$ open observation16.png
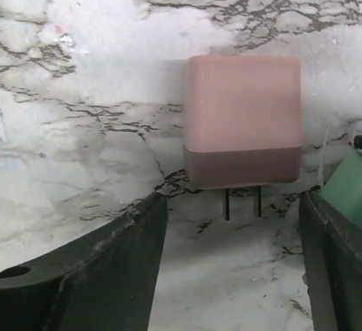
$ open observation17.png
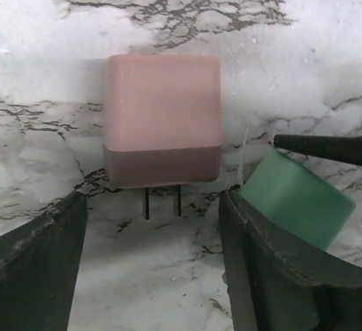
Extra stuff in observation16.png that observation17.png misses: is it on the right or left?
left
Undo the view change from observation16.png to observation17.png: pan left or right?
left
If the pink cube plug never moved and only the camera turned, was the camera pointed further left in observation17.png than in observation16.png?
no
